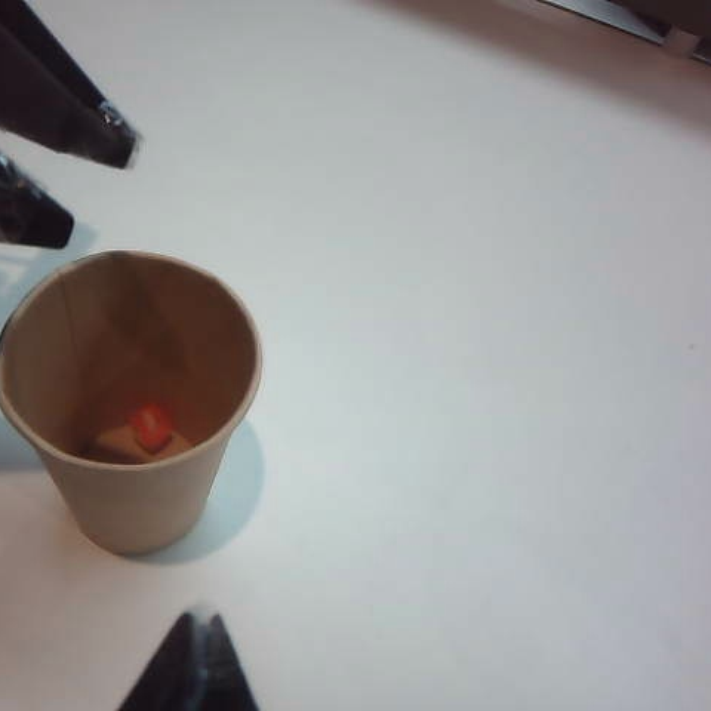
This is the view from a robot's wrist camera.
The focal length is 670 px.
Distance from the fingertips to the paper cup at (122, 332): 0.15 m.
